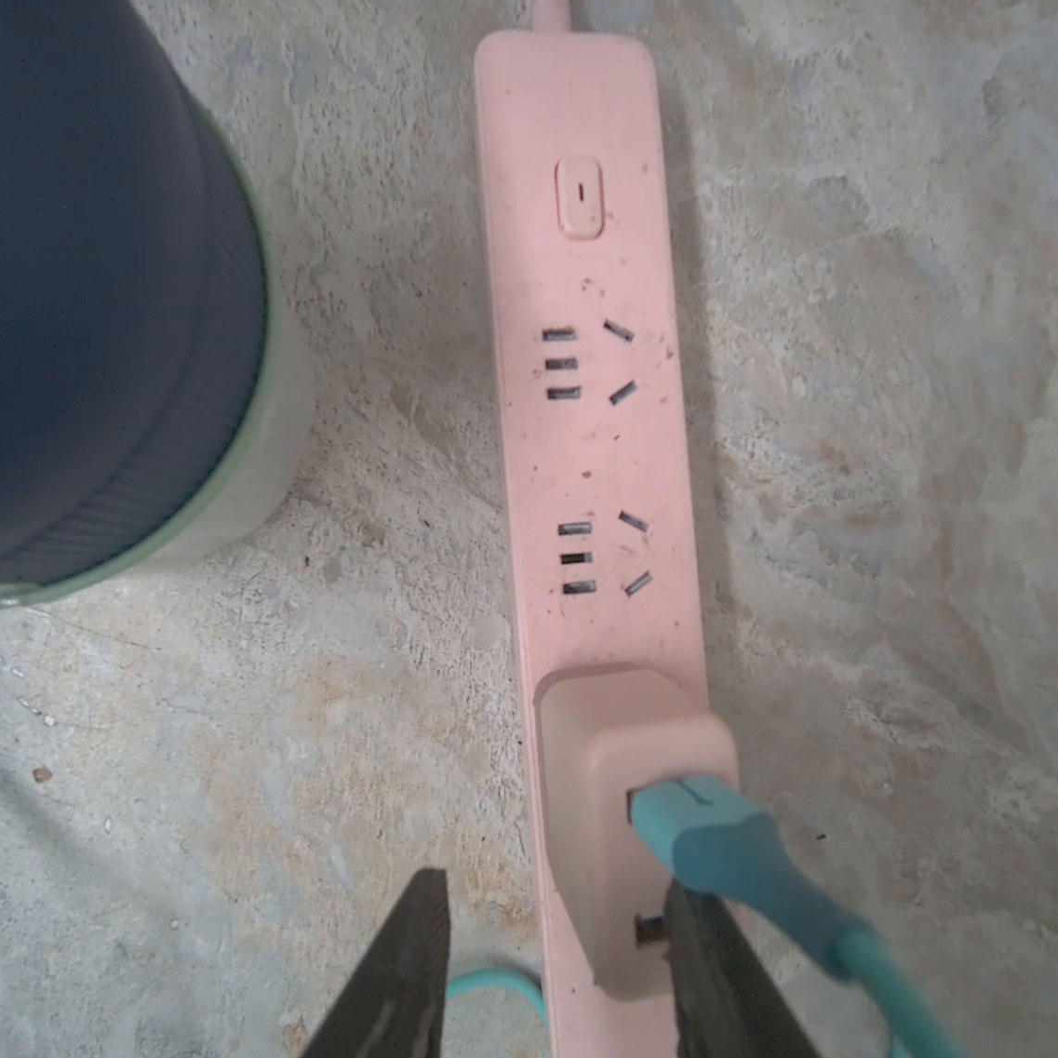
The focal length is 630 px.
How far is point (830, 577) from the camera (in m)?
0.188
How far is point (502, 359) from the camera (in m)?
0.145
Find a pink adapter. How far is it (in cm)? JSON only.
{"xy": [620, 725], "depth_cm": 10.3}
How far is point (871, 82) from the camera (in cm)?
19.5
